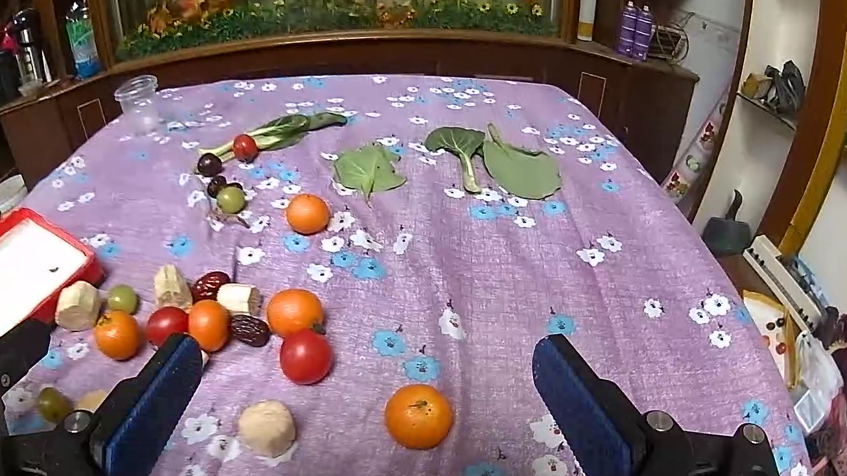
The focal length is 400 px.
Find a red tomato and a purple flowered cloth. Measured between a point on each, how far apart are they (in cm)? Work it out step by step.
Red tomato: at (306, 356), depth ≈ 21.7 cm
Purple flowered cloth: at (436, 283), depth ≈ 27.7 cm
Gap across the image ≈ 9.0 cm
Depth gap = 27.7 − 21.7 = 6.0 cm
Distance = √(gap across the image² + depth gap²) = √(9.0² + 6.0²) = 10.8 cm
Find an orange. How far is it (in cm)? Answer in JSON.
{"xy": [417, 414], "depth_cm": 18.2}
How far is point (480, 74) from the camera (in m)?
1.338
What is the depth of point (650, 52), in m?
1.163
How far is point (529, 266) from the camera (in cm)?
30.4
